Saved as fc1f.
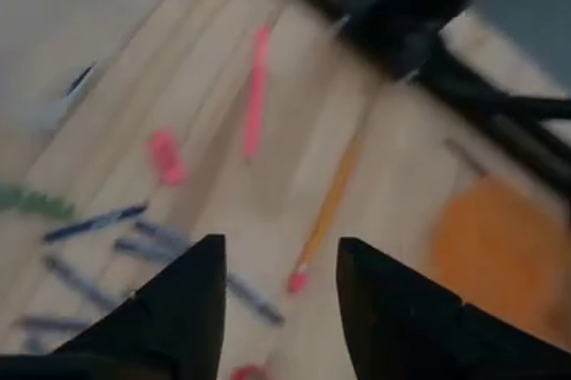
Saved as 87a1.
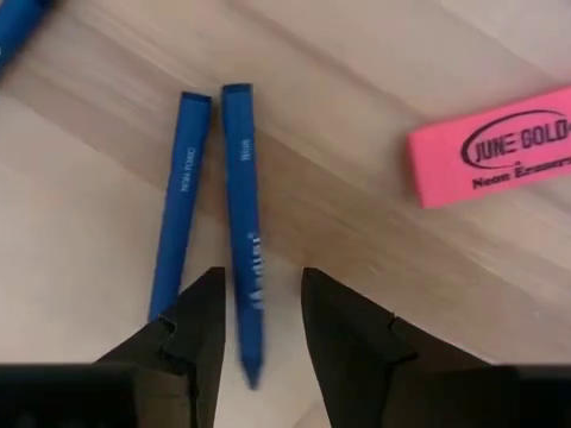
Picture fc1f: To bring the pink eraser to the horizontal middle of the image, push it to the right.
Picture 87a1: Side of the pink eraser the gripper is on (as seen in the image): left
